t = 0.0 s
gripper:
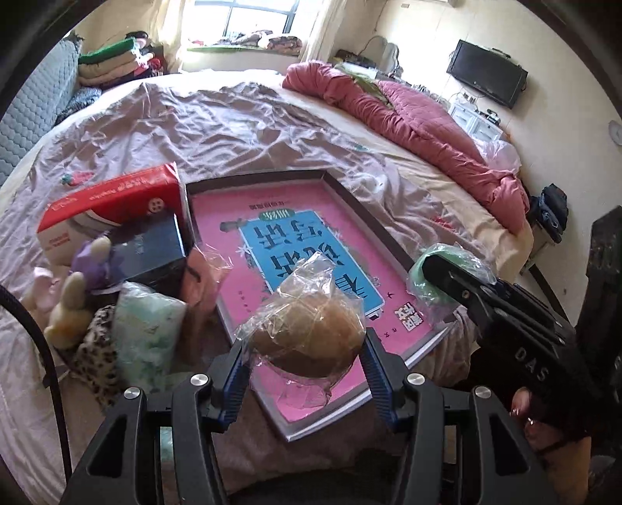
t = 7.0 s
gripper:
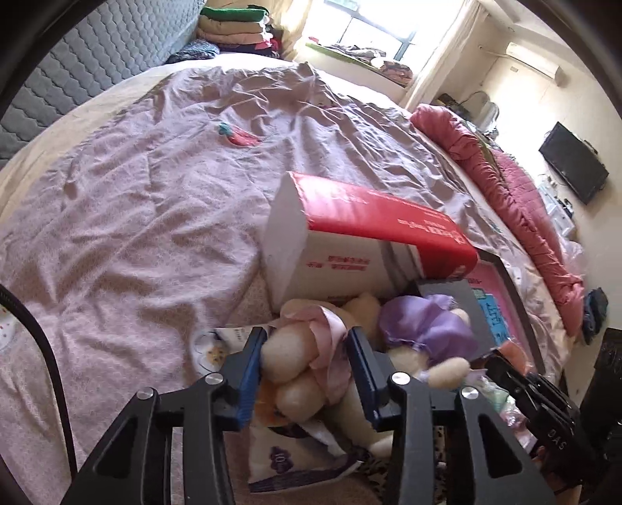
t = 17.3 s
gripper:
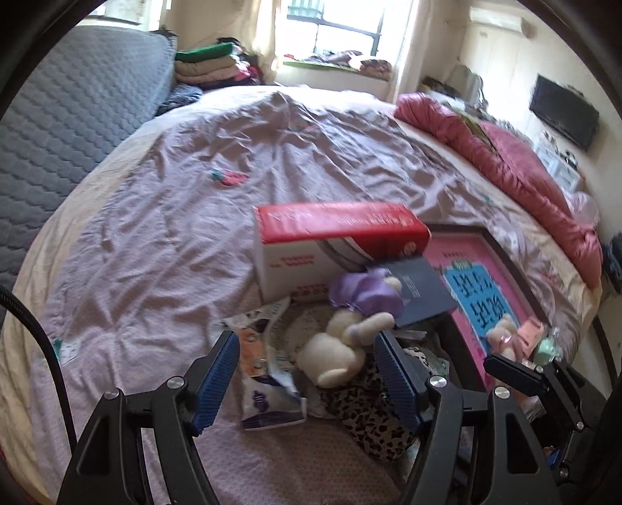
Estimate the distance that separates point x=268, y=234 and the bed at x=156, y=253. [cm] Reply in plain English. I'd say 17.0cm.
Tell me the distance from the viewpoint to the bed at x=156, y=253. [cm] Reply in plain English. Close to 25.6cm.
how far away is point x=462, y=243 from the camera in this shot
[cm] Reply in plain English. 34.9cm, roughly.
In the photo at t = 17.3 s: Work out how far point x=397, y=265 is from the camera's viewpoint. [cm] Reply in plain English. About 22.2cm.
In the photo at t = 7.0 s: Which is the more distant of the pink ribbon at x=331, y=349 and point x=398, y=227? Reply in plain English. I'd go with point x=398, y=227.
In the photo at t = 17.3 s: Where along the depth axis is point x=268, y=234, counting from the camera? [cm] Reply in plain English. Maybe 19.5cm.
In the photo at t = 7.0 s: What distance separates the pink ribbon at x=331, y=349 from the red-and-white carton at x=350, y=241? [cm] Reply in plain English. The distance is about 5.9cm.
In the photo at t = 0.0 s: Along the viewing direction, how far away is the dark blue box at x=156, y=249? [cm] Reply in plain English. 16.6cm or so.
